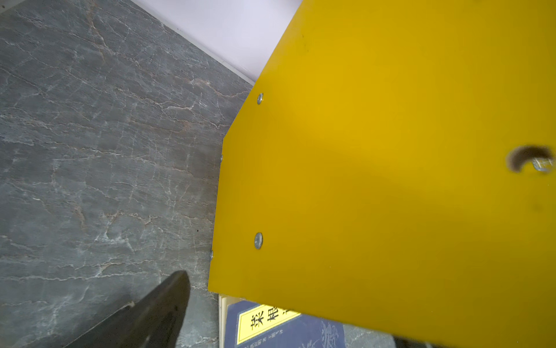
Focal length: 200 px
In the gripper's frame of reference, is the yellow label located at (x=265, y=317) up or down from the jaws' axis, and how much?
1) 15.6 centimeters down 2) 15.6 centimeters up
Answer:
1
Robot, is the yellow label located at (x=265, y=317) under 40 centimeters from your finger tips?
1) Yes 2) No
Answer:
1
